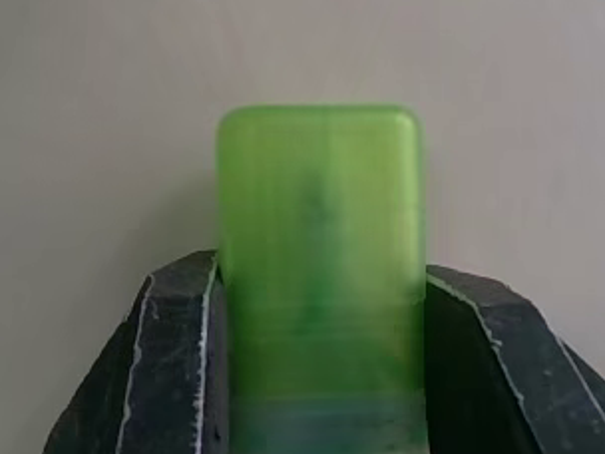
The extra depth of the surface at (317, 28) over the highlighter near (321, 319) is 24 mm.
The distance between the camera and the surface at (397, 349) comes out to 89 mm.
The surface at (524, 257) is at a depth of 112 mm.
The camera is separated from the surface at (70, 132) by 105 mm.
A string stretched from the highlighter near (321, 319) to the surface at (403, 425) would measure 15 mm.
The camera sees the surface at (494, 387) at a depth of 72 mm.
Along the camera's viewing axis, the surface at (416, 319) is 89 mm out.
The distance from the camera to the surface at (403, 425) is 89 mm.
